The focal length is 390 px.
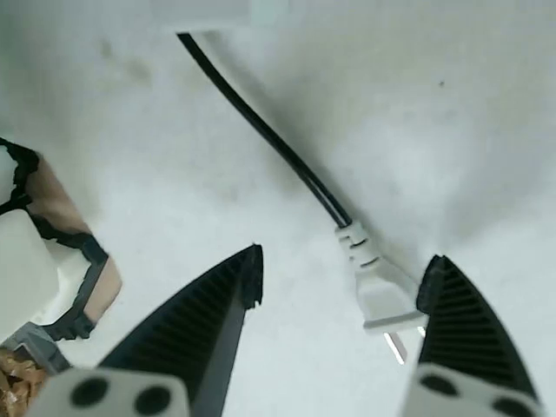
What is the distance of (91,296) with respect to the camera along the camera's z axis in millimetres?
205

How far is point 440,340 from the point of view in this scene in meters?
0.089

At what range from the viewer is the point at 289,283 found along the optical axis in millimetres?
162

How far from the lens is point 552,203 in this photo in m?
0.116

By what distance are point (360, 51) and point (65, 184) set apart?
13.4cm

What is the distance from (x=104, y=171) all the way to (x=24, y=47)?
5.2 centimetres

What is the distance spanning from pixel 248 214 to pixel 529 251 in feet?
0.312

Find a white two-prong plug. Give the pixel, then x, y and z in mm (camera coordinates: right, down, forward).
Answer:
(380, 294), at (39, 33, 144)

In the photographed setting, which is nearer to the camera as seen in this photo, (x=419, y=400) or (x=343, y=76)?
(x=419, y=400)

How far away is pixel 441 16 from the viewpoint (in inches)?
4.05

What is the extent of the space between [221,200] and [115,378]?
0.277 feet

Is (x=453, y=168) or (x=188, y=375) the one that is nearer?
(x=188, y=375)

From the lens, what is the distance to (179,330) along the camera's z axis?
94mm

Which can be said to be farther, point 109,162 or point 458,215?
point 109,162

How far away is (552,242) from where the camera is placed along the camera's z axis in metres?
0.121

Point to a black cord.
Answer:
(261,122)

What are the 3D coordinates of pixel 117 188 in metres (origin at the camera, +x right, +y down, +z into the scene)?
(-0.064, -0.006, 0.165)

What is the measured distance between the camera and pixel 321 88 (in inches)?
4.73

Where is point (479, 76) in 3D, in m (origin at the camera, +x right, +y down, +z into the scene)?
(0.056, -0.034, 0.107)
